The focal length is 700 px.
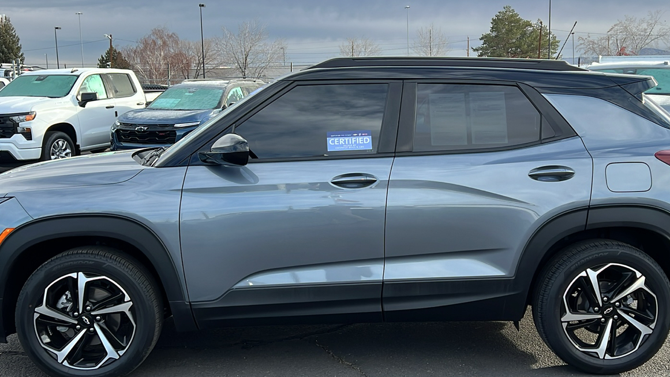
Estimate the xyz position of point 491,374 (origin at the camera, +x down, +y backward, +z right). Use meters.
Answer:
(1.07, -4.01, 0.90)

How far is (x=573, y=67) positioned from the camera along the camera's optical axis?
4182mm

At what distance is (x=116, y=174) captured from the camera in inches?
157

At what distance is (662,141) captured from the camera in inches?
155

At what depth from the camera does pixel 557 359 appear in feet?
13.8

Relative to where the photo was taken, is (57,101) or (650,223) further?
(57,101)

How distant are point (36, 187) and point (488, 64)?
2.69 meters

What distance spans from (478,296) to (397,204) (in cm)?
70

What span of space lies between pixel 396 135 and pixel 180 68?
7132cm

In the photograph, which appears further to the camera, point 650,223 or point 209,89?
point 209,89

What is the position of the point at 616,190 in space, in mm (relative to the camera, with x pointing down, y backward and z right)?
(13, -3860, 1557)

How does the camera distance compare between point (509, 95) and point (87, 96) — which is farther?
point (87, 96)

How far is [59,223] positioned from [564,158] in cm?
280

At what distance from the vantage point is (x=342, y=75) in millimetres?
4055

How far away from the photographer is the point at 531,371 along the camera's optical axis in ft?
13.3

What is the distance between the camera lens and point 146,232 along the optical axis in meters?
3.81

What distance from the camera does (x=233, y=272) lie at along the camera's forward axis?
12.5 ft

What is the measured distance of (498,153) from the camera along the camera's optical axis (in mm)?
3908

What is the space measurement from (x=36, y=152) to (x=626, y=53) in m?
66.4

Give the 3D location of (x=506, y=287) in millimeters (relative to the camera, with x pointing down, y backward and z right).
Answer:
(550, -3885, 958)

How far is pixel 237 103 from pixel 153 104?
10.0m
